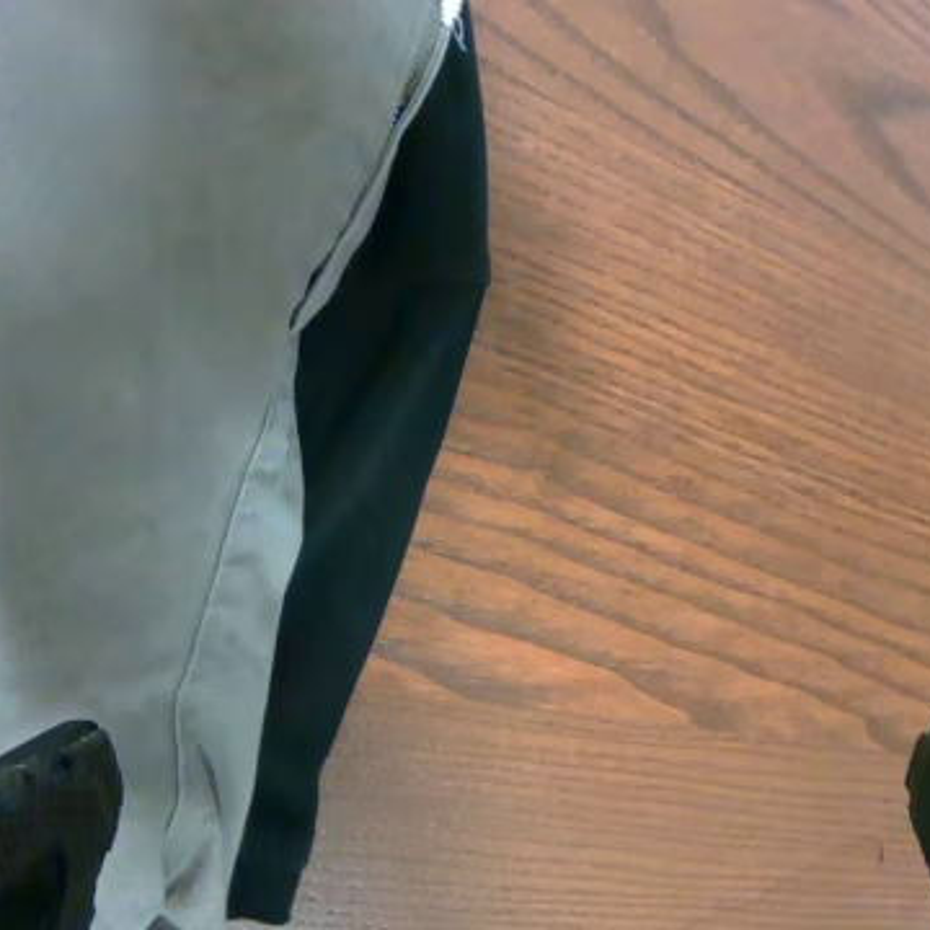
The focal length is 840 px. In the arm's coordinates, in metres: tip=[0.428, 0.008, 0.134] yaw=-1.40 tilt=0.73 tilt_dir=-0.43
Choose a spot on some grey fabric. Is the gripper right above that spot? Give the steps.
Grey fabric: at (27, 195)
Going straight down, the gripper lands at: (282, 656)
Error right in the picture ≈ -0.062 m
Error up in the picture ≈ 0.103 m
Picture right, in the arm's axes = (cos(yaw), sin(yaw)) = (cos(-1.40), sin(-1.40)) = (0.170, -0.985)
Picture up, in the arm's axes = (-sin(yaw), cos(yaw)) = (0.985, 0.170)
Move = error right × picture right + error up × picture up = -0.062 × (0.170, -0.985) + 0.103 × (0.985, 0.170) = (0.091, 0.079) m
New position = tip + move = (0.428, 0.008) + (0.091, 0.079) = (0.519, 0.087) m
Length of the move = √(0.091² + 0.079²) = 0.121 m
Lined up (within 0.02 m)? 0.121 ≥ 0.02, so no
